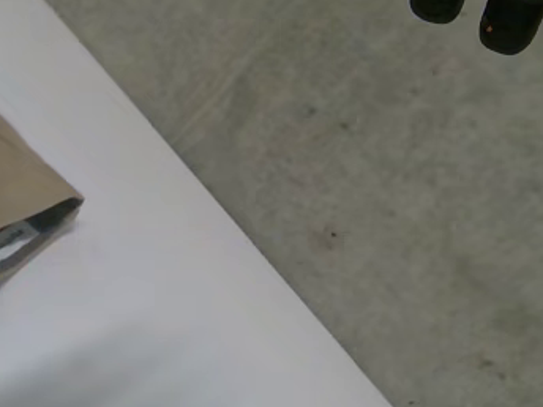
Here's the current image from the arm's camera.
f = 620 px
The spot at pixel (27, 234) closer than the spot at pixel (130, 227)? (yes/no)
Yes.
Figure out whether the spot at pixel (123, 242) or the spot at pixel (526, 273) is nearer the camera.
The spot at pixel (123, 242).
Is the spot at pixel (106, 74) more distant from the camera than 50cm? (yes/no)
Yes.
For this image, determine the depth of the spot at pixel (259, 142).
70.8cm.
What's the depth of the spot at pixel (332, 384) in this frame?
61.1cm.
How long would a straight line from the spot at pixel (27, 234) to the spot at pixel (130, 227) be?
12.8cm.
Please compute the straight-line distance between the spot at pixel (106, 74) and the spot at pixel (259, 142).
21.5cm.
